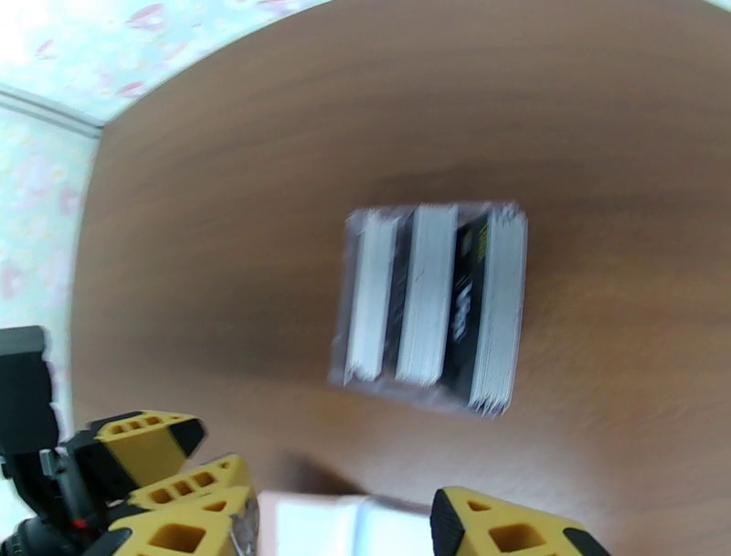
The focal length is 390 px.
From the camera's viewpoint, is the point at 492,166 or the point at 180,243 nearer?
the point at 492,166

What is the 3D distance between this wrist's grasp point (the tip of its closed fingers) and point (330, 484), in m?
0.204

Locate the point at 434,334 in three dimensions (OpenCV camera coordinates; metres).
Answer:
(0.036, 0.016, 0.186)

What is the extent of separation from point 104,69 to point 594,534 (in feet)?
2.541

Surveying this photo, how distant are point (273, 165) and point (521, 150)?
20.5 cm

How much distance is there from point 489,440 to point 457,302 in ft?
0.350

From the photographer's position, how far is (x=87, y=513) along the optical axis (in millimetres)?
115

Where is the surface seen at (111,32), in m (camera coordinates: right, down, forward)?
(-0.332, -0.357, 0.317)

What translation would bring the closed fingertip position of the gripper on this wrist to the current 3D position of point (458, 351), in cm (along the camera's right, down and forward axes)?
(4.4, -2.5, 9.0)

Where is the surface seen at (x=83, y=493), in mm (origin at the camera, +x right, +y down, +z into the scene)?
(-129, 89, 122)

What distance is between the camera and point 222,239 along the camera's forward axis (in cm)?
33.2

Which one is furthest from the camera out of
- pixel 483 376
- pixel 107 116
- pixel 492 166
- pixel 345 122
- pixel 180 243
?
pixel 107 116

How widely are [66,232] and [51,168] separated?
122mm

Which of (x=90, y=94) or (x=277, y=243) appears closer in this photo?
(x=277, y=243)

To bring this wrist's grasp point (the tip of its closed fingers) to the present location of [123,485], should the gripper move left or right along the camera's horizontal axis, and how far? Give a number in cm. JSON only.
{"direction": "left", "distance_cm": 13.5}

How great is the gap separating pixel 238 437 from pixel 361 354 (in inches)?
6.83

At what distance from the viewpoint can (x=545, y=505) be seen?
206 mm

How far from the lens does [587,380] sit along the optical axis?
20.5 centimetres

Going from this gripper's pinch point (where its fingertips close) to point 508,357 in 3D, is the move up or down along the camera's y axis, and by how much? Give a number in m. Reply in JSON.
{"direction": "up", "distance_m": 0.023}

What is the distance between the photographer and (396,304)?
0.656 ft

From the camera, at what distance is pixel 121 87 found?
438 millimetres

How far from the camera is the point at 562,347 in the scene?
214 millimetres

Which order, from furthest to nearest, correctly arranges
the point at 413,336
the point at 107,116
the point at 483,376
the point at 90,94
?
the point at 107,116 → the point at 90,94 → the point at 413,336 → the point at 483,376

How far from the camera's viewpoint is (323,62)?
0.308m

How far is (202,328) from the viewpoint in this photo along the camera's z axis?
1.092ft

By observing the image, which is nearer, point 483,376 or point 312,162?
point 483,376

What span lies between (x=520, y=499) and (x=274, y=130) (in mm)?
358
